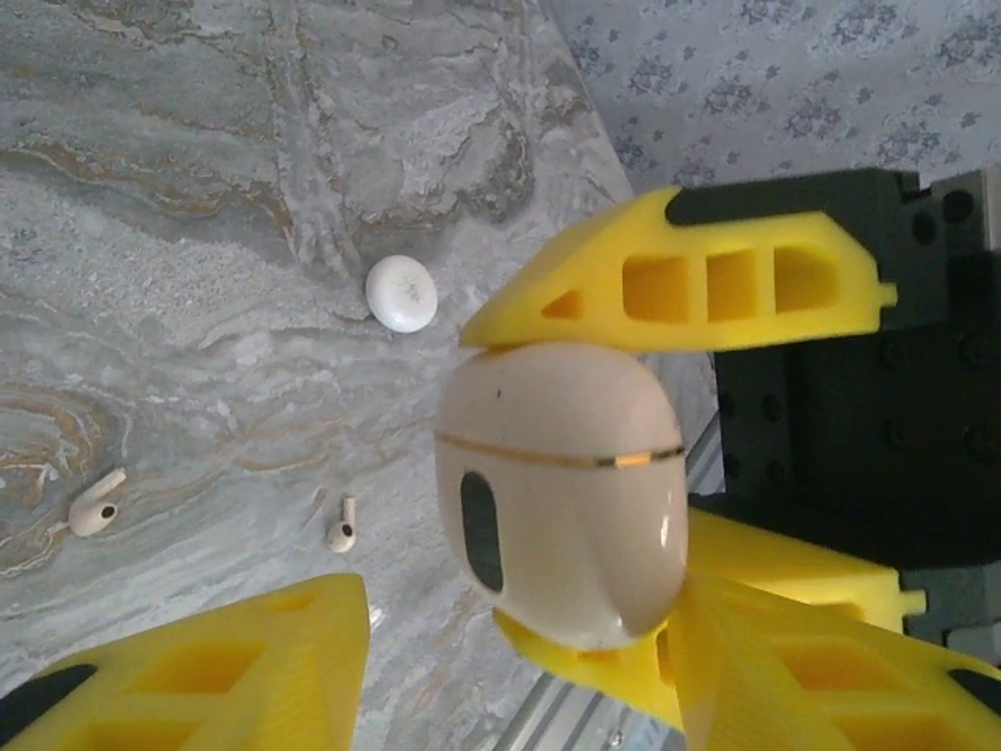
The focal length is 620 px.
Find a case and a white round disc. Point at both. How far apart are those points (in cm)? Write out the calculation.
Case: pixel (563, 485), depth ≈ 7.8 cm
White round disc: pixel (402, 293), depth ≈ 38.3 cm
Gap across the image ≈ 9.8 cm
Depth gap = 38.3 − 7.8 = 30.5 cm
Straight-line distance = √(gap across the image² + depth gap²) = √(9.8² + 30.5²) = 32.0 cm
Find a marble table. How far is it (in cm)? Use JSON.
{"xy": [188, 235], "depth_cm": 31.9}
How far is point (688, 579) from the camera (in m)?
0.09
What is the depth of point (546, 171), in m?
0.55
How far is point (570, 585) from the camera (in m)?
0.08
